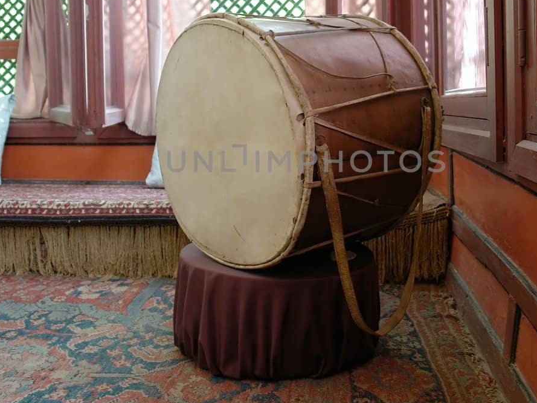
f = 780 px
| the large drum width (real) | 58 cm |
